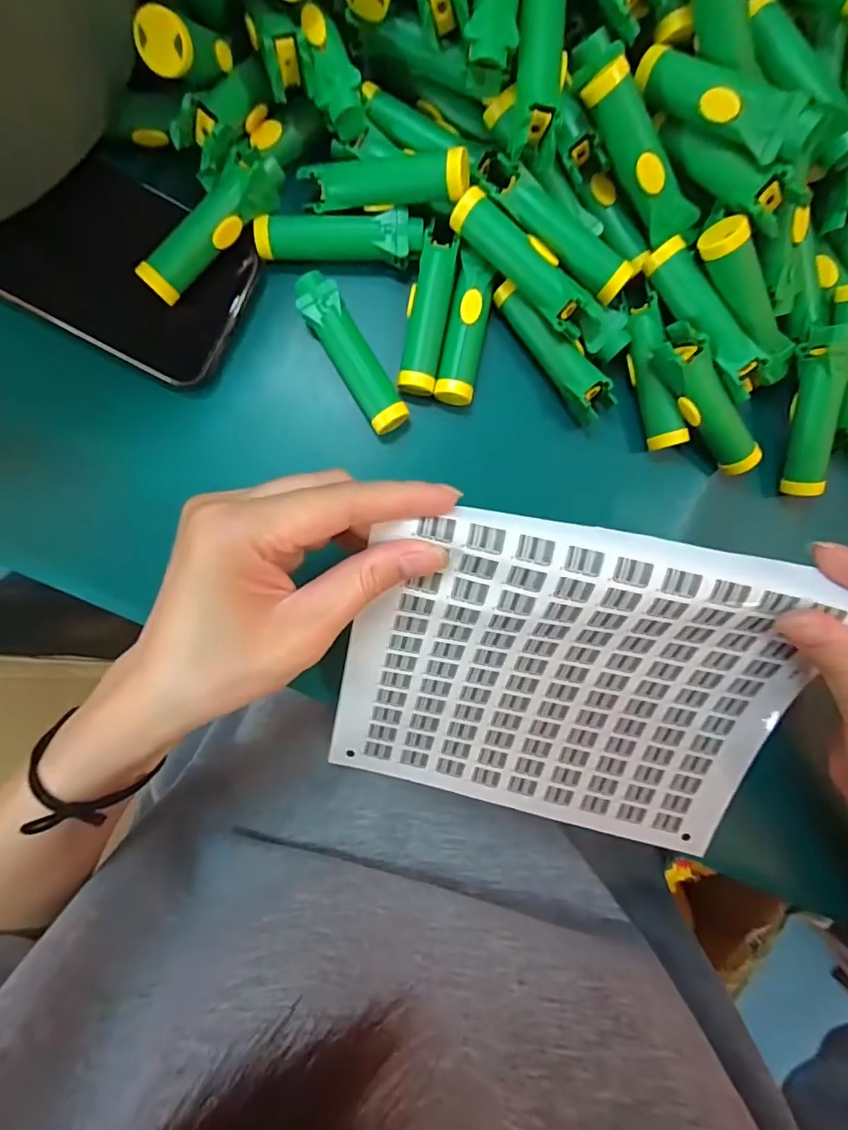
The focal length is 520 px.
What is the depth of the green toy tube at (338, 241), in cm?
25.6
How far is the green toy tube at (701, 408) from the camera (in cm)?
25.5
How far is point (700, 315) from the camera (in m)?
0.237
